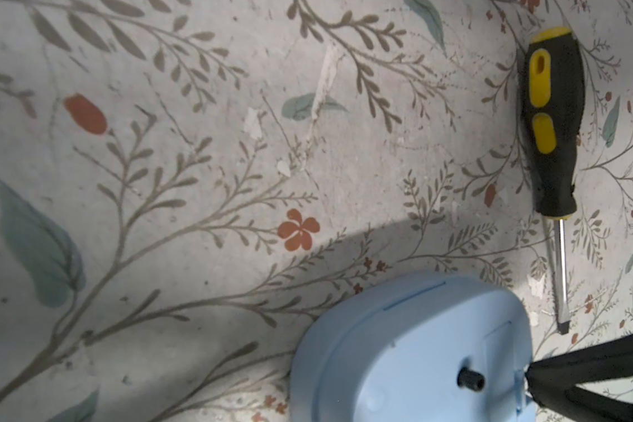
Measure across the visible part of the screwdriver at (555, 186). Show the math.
Actual span ≈ 15.3 cm
Endpoints: (551, 29), (560, 332)
Span in pixels = sqrt((560 - 551)^2 + (332 - 29)^2) = 303 px
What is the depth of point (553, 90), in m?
0.17
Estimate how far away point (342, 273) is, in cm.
13.6
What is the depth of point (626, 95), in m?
0.25
